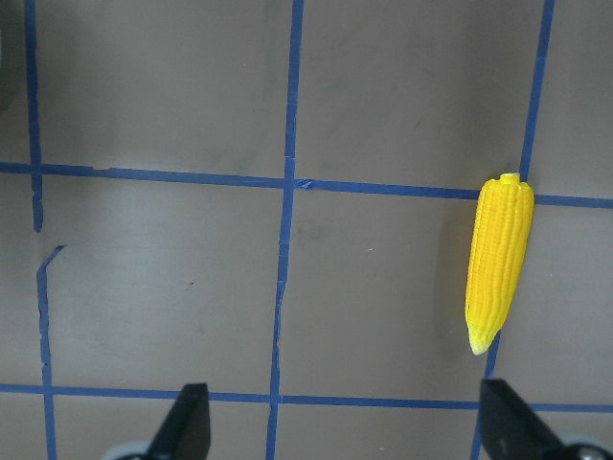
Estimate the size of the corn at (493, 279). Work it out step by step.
Real size ≈ 18.5 cm
Edges: (481, 353), (511, 173)
Size in the image = √((511 − 481)² + (353 − 173)²) = 182 px
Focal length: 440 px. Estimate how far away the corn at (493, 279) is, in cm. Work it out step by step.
Depth = focal length × real size ÷ size in the image = 440 × 18.5 ÷ 182 = 44.7 cm
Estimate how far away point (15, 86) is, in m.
0.411
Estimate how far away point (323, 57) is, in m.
0.418
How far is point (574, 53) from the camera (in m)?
0.426
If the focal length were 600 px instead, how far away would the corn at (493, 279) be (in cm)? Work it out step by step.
Depth = focal length × real size ÷ size in the image = 600 × 18.5 ÷ 182 = 61.0 cm
